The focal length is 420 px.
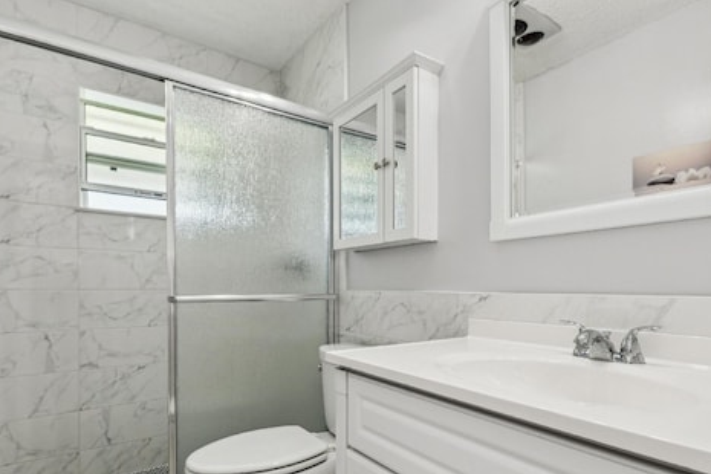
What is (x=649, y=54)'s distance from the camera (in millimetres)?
1015

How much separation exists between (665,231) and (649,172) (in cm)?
15

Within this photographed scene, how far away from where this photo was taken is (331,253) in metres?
2.12

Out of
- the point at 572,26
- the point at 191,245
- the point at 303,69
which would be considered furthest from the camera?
the point at 303,69

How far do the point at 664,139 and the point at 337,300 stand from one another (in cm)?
151

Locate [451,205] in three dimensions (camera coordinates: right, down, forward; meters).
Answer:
(0.35, -0.11, 1.50)

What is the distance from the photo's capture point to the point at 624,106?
3.44 feet

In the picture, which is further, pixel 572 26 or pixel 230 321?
pixel 230 321

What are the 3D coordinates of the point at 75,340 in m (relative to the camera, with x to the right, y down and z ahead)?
(-1.43, 0.54, 2.20)

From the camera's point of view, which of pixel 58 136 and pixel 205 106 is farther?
pixel 58 136

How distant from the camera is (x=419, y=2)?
1737mm

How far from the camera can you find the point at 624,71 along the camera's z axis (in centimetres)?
106

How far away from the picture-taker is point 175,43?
8.64 feet

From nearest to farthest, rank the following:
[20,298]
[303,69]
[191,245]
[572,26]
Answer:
[572,26]
[191,245]
[20,298]
[303,69]

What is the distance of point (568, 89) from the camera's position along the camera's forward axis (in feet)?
3.89

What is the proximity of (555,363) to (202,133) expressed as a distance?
155cm

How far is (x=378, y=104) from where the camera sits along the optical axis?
173cm

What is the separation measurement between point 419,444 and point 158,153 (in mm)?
2436

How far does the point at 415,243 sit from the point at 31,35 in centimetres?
148

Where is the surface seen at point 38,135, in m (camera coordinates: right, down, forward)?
(-1.58, -0.50, 2.21)

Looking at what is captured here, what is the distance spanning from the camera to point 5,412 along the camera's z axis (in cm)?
201

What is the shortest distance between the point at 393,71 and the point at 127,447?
233 centimetres

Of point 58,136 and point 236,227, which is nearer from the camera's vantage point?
point 236,227
